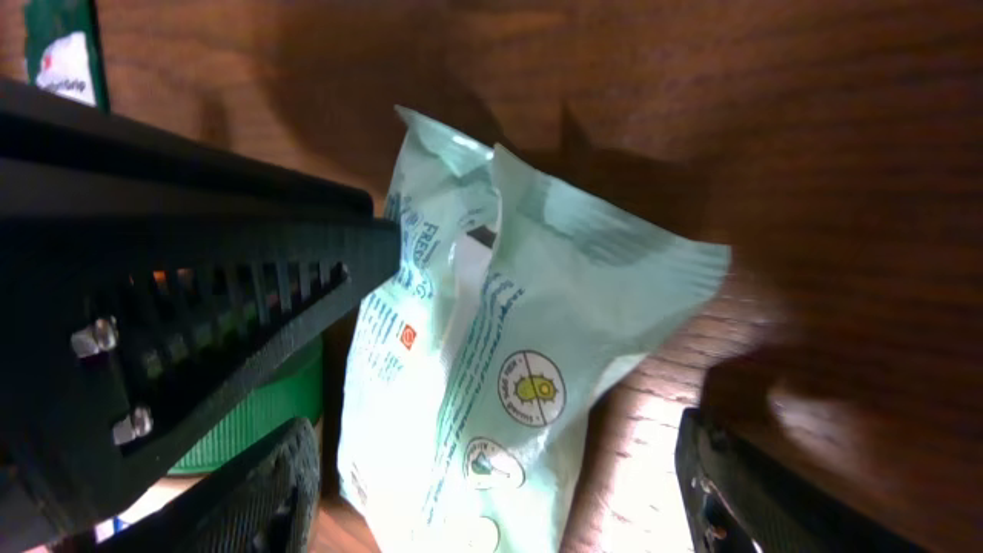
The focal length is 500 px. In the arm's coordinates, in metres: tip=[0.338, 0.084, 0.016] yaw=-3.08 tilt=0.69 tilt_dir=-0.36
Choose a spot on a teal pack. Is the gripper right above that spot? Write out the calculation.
Teal pack: pixel (493, 347)
Where the gripper would land: (510, 440)
Error right in the picture ≈ -0.005 m
Error up in the picture ≈ 0.018 m
Picture right, in the arm's axes = (cos(yaw), sin(yaw)) = (cos(-3.08), sin(-3.08)) = (-0.998, -0.062)
Picture up, in the arm's axes = (-sin(yaw), cos(yaw)) = (0.062, -0.998)
Move = error right * picture right + error up * picture up = -0.005 * (-0.998, -0.062) + 0.018 * (0.062, -0.998) = (0.006, -0.018) m
Target = tip + move = (0.338, 0.084) + (0.006, -0.018) = (0.344, 0.066) m
Distance to move = sqrt(0.006^2 + (-0.018)^2) = 0.019 m
Lined up (within 0.02 m)? 0.019 < 0.02, so yes
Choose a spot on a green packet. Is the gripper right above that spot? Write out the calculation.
Green packet: pixel (63, 62)
Where the gripper would land: (510, 440)
Error right in the picture ≈ -0.313 m
Error up in the picture ≈ 0.123 m
Picture right, in the arm's axes = (cos(yaw), sin(yaw)) = (cos(-3.08), sin(-3.08)) = (-0.998, -0.062)
Picture up, in the arm's axes = (-sin(yaw), cos(yaw)) = (0.062, -0.998)
Move = error right * picture right + error up * picture up = -0.313 * (-0.998, -0.062) + 0.123 * (0.062, -0.998) = (0.320, -0.103) m
Target = tip + move = (0.338, 0.084) + (0.320, -0.103) = (0.658, -0.019) m
Distance to move = sqrt(0.320^2 + (-0.103)^2) = 0.336 m
Lined up (within 0.02 m)? 0.336 >= 0.02, so no
